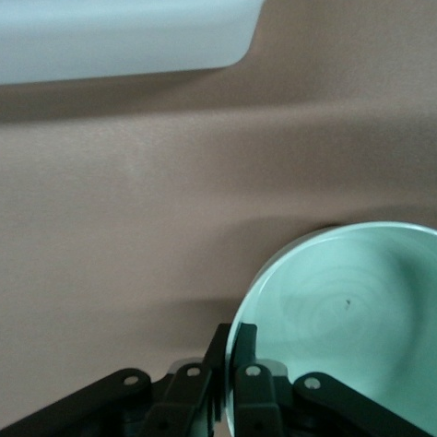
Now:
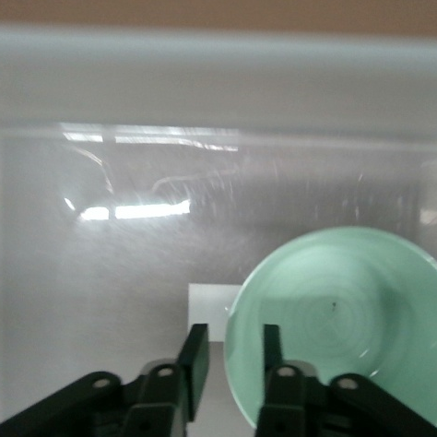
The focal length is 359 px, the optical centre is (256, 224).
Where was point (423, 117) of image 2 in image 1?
out of view
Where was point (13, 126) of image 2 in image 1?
out of view
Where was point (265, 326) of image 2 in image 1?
on the gripper
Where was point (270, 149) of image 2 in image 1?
out of view
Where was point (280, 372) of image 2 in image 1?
on the gripper
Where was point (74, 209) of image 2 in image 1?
out of view
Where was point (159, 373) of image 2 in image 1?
on the gripper
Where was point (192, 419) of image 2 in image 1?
on the gripper
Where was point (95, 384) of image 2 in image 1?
on the gripper
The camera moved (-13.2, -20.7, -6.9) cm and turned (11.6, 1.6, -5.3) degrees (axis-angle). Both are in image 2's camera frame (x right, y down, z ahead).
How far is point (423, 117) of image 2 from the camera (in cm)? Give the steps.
Match in image 1: out of view, so can't triangulate
Depth by eye ~ 18.1 cm
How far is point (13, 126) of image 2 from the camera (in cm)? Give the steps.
Match in image 1: out of view, so can't triangulate
Depth by eye ~ 20.8 cm
